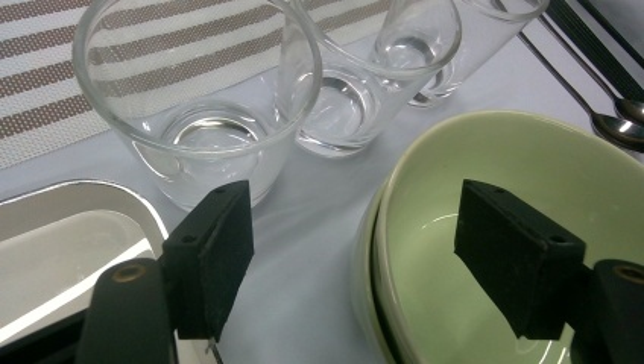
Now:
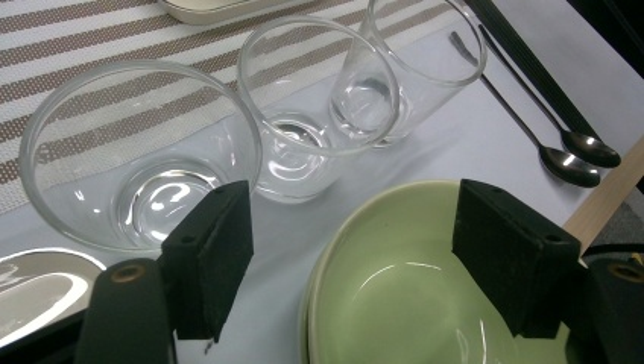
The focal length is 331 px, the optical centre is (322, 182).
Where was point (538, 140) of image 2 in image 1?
[590, 106]
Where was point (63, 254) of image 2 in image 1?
[109, 187]
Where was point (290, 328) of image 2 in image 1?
[336, 282]
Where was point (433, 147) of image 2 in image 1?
[478, 109]
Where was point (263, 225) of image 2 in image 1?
[306, 177]
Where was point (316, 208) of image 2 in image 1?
[360, 163]
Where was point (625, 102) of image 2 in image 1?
out of view
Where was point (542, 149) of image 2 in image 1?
[595, 116]
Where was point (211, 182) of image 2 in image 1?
[253, 132]
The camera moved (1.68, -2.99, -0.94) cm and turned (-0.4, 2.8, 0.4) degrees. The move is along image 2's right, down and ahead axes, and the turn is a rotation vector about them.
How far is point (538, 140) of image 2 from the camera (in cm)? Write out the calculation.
Match in image 1: (590, 106)
Lens distortion: small
Without the rotation = (590, 106) rotated by (0.4, -2.8, -0.4) degrees = (564, 105)
Shift in y = 105 - 140 = -35 px
Pixels from centre = 105 - 182 = -77 px
Depth = (focal length · move down - pixels from centre · move ahead) / shift = (331 · (-2.99) - (-77) · (-0.94)) / (-35) = (-989.69 - 72.38) / (-35) = -1062.07 / (-35) = 30.3 cm
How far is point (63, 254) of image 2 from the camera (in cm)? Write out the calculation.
Match in image 1: (109, 187)
Lens distortion: small
Without the rotation = (109, 187) rotated by (0.4, -2.8, -0.4) degrees = (85, 186)
Shift in y = 186 - 254 = -68 px
Pixels from centre = 186 - 182 = 4 px
Depth = (focal length · move down - pixels from centre · move ahead) / shift = (331 · (-2.99) - 4 · (-0.94)) / (-68) = (-989.69 - (-3.76)) / (-68) = -985.93 / (-68) = 14.5 cm
